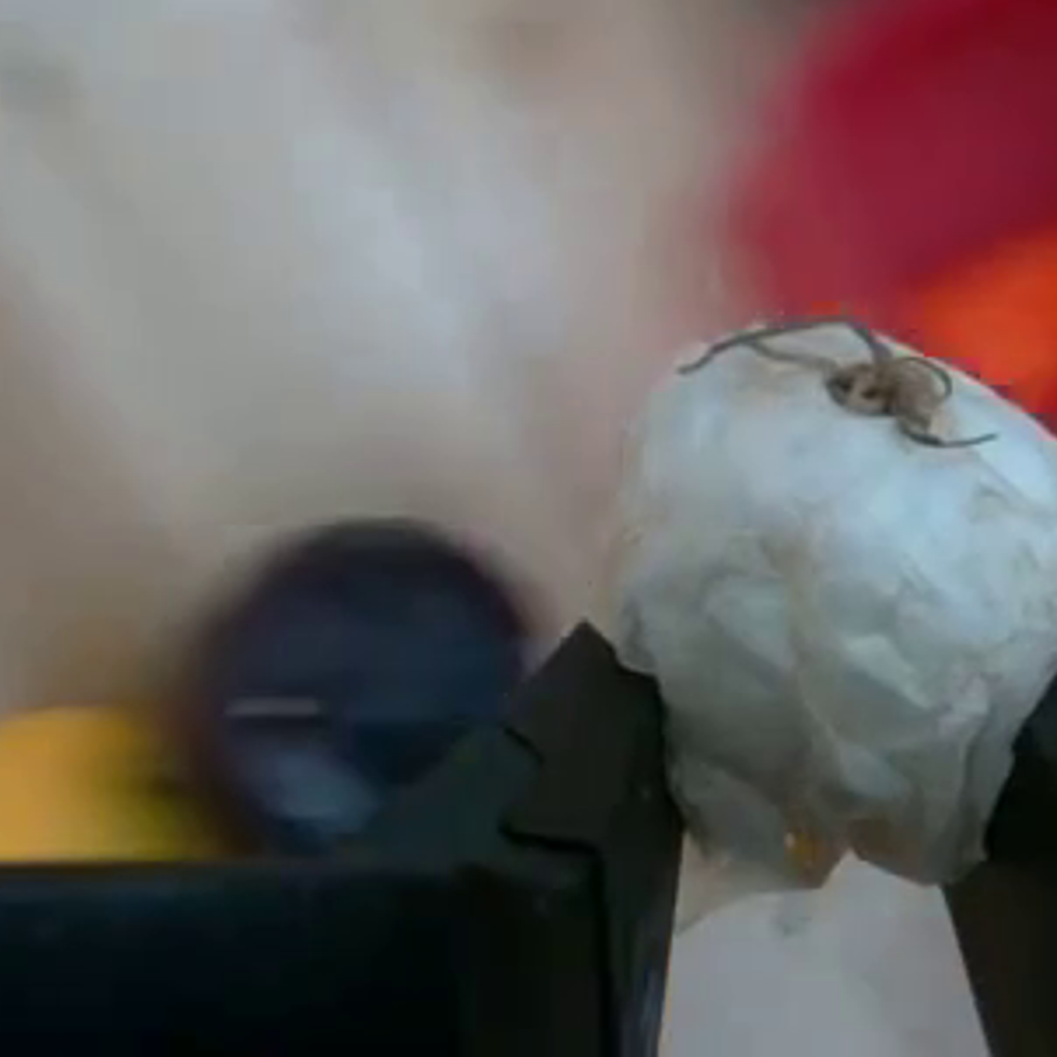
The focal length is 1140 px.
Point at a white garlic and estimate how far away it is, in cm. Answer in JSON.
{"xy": [848, 554], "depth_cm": 8.4}
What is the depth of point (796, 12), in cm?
25.7
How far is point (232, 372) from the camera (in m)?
0.221
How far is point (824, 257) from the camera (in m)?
0.233
